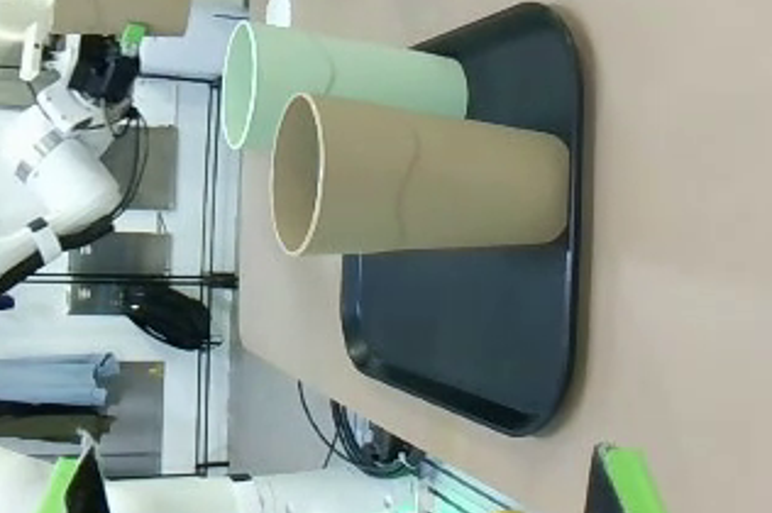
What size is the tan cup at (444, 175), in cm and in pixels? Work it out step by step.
Physical size ≈ 16.6 cm
Endpoints: (272, 175), (568, 175)
Apparent size = 568 - 272 = 296 px
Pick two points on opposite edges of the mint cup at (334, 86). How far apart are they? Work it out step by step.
Physical size ≈ 16.9 cm
Endpoints: (223, 86), (465, 86)
Apparent size = 465 - 223 = 242 px
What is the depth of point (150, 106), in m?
4.262
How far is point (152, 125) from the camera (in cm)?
427.5
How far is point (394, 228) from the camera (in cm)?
45.0
